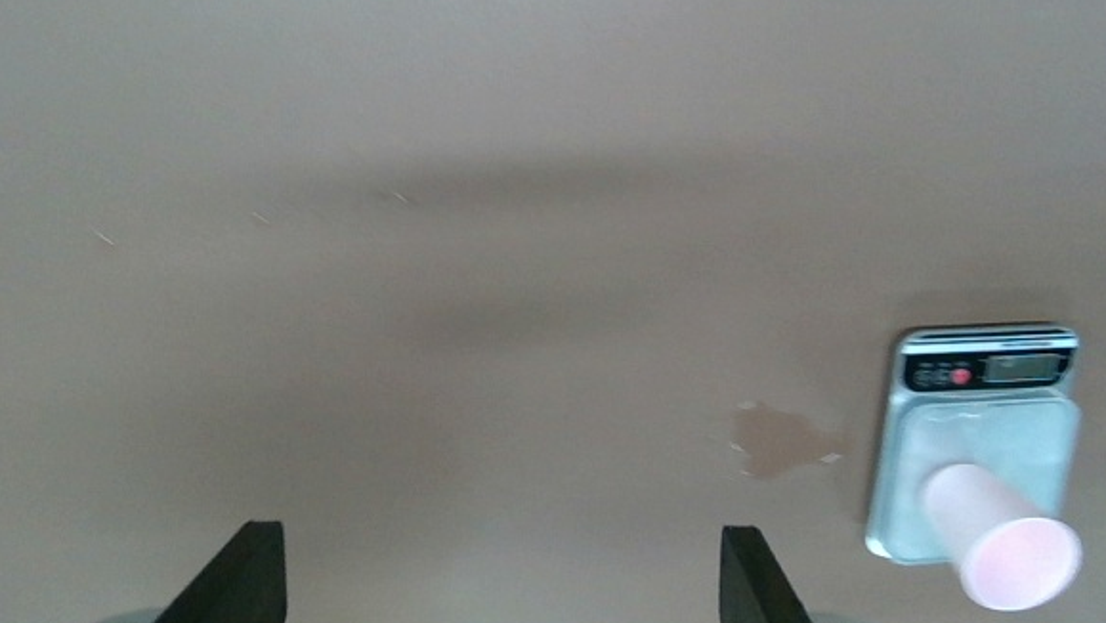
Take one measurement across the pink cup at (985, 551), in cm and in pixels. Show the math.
Actual size ≈ 7.4 cm
Edge pixels: (963, 584), (1022, 497)
Size in the image = √((1022 − 963)² + (584 − 497)²) = 105 px
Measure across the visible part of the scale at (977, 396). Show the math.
Actual size ≈ 15.1 cm
Edge pixels: (884, 429), (1071, 458)
Size in the image = √((1071 − 884)² + (458 − 429)²) = 189 px
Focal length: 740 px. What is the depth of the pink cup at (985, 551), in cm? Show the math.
Distance from the camera = focal length × actual size ÷ size in the image = 740 × 7.4 ÷ 105 = 52.2 cm
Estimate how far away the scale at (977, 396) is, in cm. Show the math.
Distance from the camera = focal length × actual size ÷ size in the image = 740 × 15.1 ÷ 189 = 59.1 cm
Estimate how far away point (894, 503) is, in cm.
58.6
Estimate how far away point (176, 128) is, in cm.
48.0
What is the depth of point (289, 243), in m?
0.510
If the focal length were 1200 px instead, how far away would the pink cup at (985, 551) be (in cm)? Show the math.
Distance from the camera = focal length × actual size ÷ size in the image = 1200 × 7.4 ÷ 105 = 84.6 cm
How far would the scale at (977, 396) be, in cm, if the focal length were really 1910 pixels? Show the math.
Distance from the camera = focal length × actual size ÷ size in the image = 1910 × 15.1 ÷ 189 = 152.6 cm
